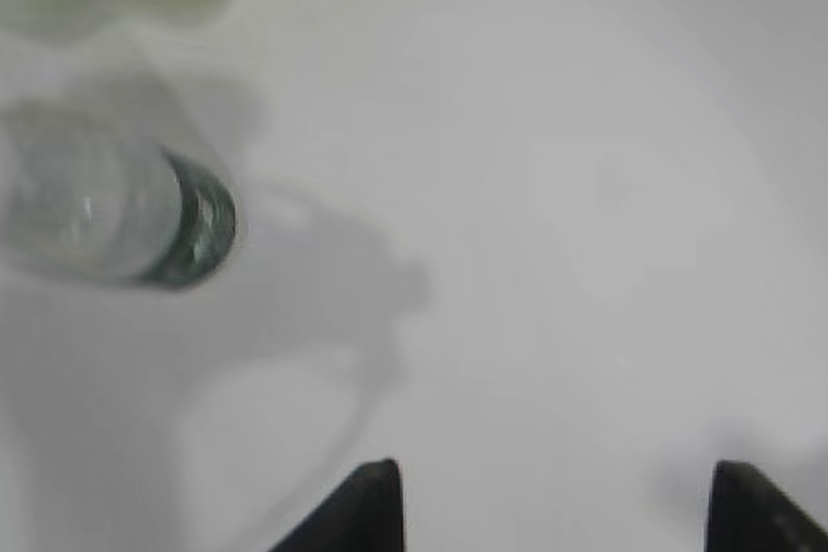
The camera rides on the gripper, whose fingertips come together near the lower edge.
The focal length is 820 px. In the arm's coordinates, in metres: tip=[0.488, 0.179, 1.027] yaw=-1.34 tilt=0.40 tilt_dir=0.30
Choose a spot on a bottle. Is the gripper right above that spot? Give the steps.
Bottle: at (116, 217)
Spot straight below the gripper: (559, 394)
Gap right in the image ≈ -0.142 m
Gap up in the image ≈ 0.065 m
Image right, in the arm's axes = (cos(yaw), sin(yaw)) = (cos(-1.34), sin(-1.34)) = (0.229, -0.973)
Image up, in the arm's axes = (-sin(yaw), cos(yaw)) = (0.973, 0.229)
Move = gap right × image right + gap up × image up = -0.142 × (0.229, -0.973) + 0.065 × (0.973, 0.229) = (0.031, 0.153) m
Goal = tip + move = (0.488, 0.179) + (0.031, 0.153) = (0.519, 0.332) m
Distance to move = √(0.031² + 0.153²) = 0.156 m
Lined up (within 0.02 m)? 0.156 ≥ 0.02, so no
